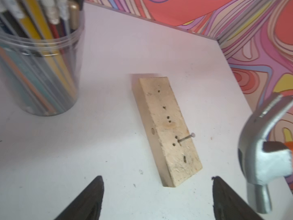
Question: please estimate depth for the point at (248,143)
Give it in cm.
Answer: 11.9

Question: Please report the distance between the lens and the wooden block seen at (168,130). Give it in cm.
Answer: 26.7

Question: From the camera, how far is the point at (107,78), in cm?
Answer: 29.3

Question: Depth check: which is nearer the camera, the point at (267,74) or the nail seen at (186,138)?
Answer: nail seen at (186,138)

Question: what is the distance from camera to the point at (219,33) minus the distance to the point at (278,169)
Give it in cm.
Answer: 52.3

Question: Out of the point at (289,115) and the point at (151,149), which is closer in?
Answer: point at (151,149)

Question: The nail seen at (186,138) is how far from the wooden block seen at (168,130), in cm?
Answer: 4.5

